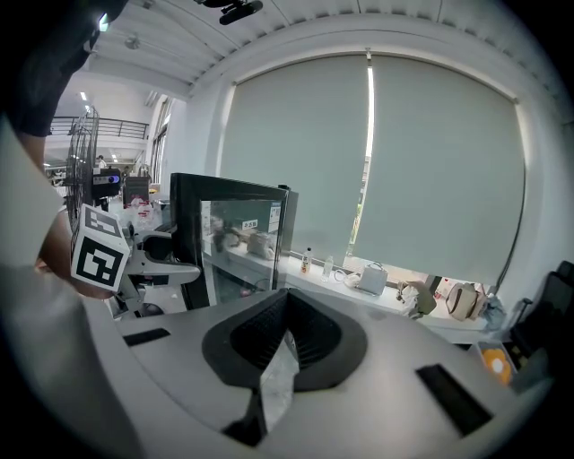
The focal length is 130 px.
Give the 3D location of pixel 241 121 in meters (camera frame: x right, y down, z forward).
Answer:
(-0.632, -1.325, 1.476)

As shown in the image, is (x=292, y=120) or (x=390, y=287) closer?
(x=390, y=287)

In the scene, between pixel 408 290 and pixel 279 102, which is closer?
pixel 408 290

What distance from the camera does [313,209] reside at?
122.2 centimetres

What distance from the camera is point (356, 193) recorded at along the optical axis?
3.388 feet

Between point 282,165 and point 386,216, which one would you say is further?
point 282,165

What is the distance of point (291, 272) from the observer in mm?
1153

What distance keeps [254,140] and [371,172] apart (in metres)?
1.294

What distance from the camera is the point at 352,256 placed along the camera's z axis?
3.639 feet

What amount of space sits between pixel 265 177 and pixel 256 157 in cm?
26.7

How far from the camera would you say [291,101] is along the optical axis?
1.145 metres

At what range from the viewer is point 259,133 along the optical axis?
1.372 m

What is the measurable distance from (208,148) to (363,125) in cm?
182.7

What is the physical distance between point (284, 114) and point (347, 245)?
4.753ft

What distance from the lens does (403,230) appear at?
895mm

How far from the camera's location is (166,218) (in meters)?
1.240

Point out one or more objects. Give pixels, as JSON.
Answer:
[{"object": "glass-fronted door", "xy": [238, 241]}]

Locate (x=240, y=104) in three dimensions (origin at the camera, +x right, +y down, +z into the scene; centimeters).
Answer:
(-67.8, -163.2, 145.4)
